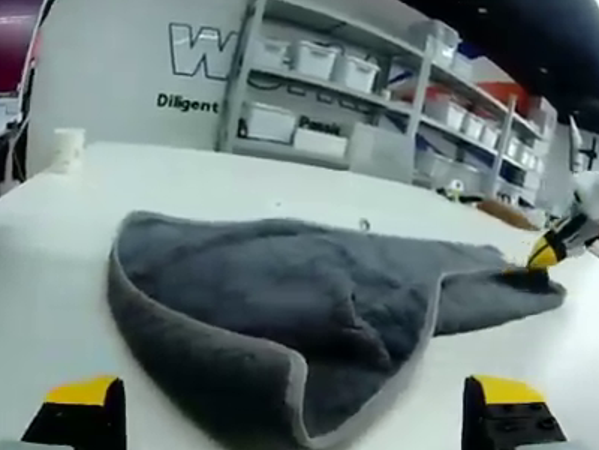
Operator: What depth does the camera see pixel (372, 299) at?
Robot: 29.0 centimeters
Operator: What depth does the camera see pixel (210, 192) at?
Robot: 55.7 centimeters
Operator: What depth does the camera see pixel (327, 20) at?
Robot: 215.2 centimeters
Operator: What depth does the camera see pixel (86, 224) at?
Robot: 32.4 centimeters
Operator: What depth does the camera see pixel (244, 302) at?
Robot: 24.8 centimeters
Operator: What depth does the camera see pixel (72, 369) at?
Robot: 13.9 centimeters
